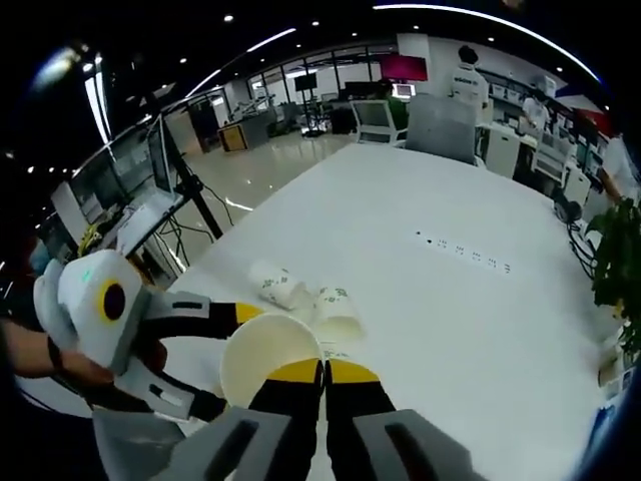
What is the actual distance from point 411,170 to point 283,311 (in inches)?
25.51

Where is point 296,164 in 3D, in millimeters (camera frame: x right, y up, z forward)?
(-350, 1287, 2768)

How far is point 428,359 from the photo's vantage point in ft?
0.851

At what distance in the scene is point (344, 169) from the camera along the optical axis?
0.739m

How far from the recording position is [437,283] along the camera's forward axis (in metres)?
0.348

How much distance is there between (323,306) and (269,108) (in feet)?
17.213

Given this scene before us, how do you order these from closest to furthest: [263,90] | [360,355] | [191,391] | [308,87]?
[191,391] → [360,355] → [308,87] → [263,90]

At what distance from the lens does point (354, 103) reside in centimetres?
167.0

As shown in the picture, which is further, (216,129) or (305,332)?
(216,129)

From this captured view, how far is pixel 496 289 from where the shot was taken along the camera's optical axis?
0.306 m

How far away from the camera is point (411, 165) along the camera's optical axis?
70.5cm

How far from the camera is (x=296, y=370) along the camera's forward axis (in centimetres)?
9.5

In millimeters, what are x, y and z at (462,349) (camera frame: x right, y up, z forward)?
(221, -147, 254)

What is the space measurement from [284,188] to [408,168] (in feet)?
1.501

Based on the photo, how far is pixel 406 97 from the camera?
1.878 metres

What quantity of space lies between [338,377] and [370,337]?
236mm

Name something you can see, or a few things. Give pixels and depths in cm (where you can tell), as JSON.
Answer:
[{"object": "paper cups", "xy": [299, 296]}, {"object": "worktop", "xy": [421, 300], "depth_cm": 33.2}]

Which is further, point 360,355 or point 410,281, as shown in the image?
point 410,281
